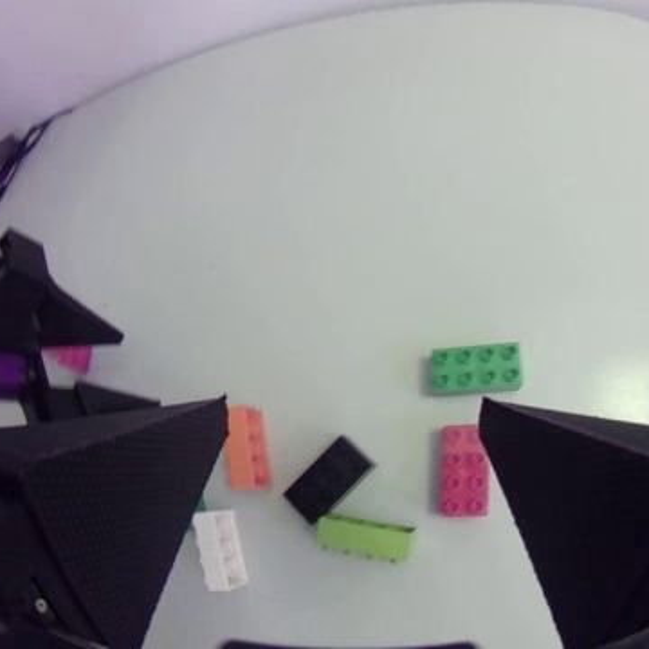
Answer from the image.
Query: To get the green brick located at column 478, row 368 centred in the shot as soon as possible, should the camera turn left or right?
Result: Right.
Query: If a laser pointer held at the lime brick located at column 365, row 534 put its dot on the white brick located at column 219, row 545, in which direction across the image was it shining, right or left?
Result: Left.
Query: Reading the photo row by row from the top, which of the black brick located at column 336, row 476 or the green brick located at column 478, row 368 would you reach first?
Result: The green brick.
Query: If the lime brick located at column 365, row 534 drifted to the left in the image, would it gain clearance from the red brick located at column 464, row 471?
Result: Yes.
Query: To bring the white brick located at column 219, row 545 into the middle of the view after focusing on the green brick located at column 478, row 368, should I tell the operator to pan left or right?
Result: Left.
